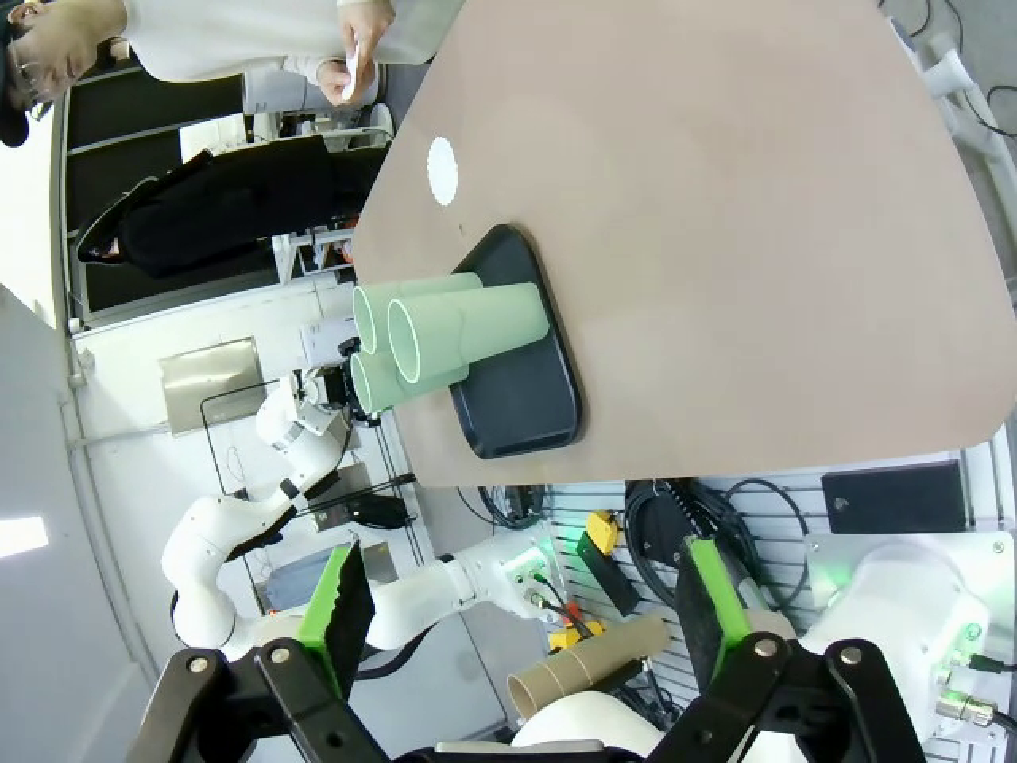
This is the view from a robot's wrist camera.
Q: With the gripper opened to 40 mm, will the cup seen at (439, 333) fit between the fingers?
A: No.
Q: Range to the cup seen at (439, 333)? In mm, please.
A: ~546 mm.
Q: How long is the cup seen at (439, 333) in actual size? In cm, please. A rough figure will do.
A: ~17 cm.
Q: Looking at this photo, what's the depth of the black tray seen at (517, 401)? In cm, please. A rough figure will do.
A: ~73 cm.
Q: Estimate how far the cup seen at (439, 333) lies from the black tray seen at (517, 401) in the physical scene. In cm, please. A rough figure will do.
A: ~21 cm.
